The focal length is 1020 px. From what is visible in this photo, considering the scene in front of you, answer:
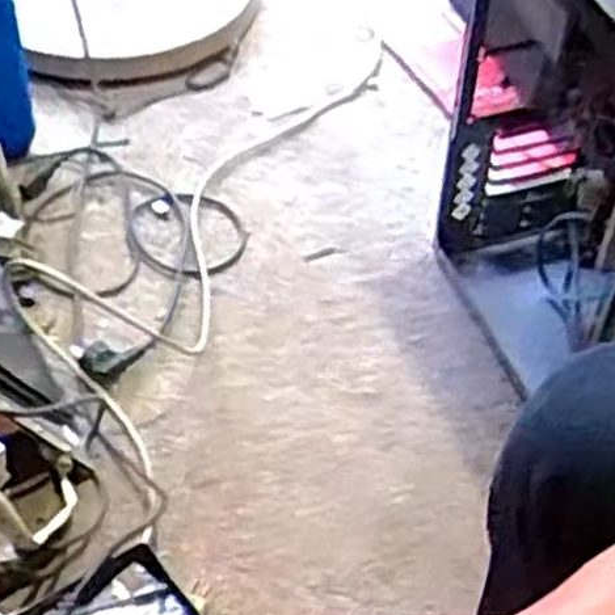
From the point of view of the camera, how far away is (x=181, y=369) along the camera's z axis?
1.021 m

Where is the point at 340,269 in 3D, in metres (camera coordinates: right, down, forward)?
(0.035, -0.037, 1.081)

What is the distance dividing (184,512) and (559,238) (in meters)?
0.451

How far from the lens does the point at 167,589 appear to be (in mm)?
701

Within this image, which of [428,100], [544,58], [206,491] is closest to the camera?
[544,58]

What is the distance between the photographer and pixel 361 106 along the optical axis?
3.898 feet

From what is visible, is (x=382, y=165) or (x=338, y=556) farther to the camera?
(x=382, y=165)

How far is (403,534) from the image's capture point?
88.7 cm

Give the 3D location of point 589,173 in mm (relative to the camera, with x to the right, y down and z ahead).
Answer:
(256, -118, 945)

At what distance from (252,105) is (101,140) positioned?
0.574ft

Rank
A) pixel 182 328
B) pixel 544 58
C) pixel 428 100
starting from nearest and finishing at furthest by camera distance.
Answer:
pixel 544 58 → pixel 182 328 → pixel 428 100

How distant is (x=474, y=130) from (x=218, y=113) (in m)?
0.363

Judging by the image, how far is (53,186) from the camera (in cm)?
115.6

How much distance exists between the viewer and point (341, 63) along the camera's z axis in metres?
1.212

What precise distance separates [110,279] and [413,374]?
1.097ft

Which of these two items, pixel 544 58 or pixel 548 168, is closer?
pixel 544 58

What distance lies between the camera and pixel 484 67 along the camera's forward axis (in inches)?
35.46

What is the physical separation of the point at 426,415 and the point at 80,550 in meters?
0.342

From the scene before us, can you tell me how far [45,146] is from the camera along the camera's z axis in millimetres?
1216

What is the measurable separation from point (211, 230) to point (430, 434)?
0.336 meters

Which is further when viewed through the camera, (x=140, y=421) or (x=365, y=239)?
(x=365, y=239)

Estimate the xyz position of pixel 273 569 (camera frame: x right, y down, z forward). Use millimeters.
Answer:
(-30, 230, 877)

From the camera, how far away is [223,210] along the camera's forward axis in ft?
3.741
